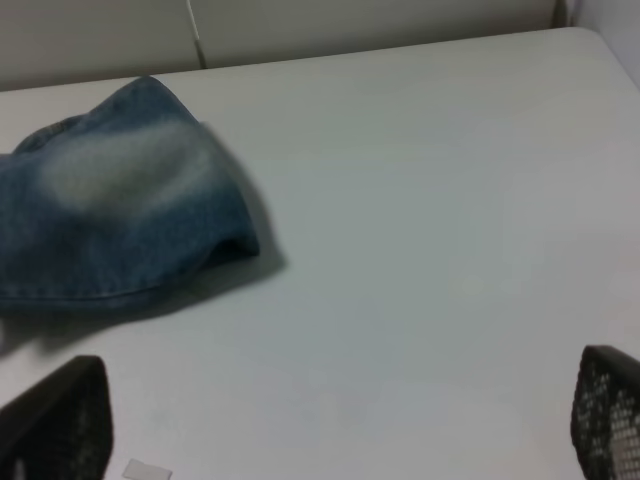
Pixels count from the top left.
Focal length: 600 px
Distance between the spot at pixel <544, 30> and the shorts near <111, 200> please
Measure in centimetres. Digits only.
49.4

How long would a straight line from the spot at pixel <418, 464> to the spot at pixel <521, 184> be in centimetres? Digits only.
25.8

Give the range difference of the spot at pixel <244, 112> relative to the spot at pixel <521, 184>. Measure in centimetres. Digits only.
10.7

